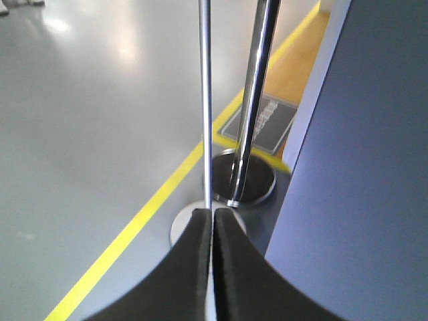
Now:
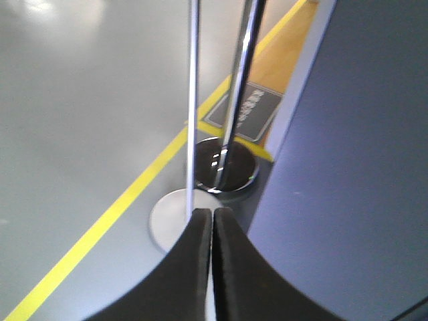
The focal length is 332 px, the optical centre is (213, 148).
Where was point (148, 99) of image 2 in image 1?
[166, 114]
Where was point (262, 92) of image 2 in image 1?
[277, 104]
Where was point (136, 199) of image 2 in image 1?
[156, 212]
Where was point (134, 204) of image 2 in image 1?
[154, 217]
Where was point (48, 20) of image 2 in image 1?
[69, 41]
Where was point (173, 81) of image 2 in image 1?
[189, 96]
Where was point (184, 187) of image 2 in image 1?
[203, 199]
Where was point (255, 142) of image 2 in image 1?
[271, 154]
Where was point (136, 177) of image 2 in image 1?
[156, 191]
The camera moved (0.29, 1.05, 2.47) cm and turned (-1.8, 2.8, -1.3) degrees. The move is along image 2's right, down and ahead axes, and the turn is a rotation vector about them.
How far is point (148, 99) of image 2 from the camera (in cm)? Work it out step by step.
Same point in image 1: (166, 114)
Lens distortion: small
Corrected for the turn = (166, 114) rotated by (1.8, -2.8, 1.3) degrees = (150, 102)
Shift in y = 102 - 99 = 3 px, too small to triangulate
Estimated depth: about 159.9 cm
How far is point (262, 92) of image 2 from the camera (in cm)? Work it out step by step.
Same point in image 1: (277, 104)
Lens distortion: small
Corrected for the turn = (277, 104) rotated by (1.8, -2.8, 1.3) degrees = (262, 95)
Shift in y = 95 - 92 = 3 px, too small to triangulate
Estimated depth: about 175.5 cm
